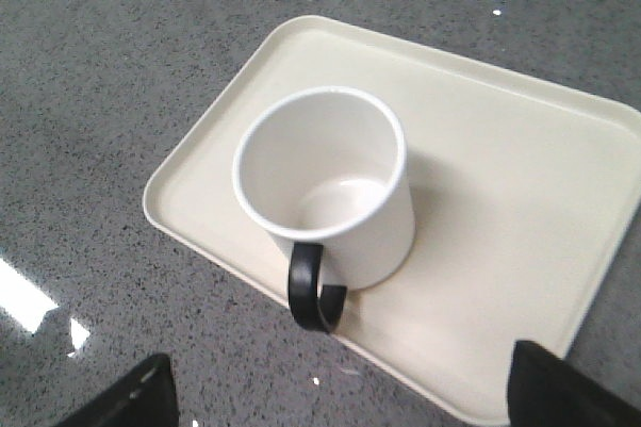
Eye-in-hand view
<question>Along the approach vector, what's the offset from the TCP to the mug? Round it. Answer in a sentence.</question>
<answer>It's 0.25 m.</answer>
<question>Is the closest approach of the TCP's axis to the mug within 0.04 m? Reply YES or NO.</question>
<answer>YES</answer>
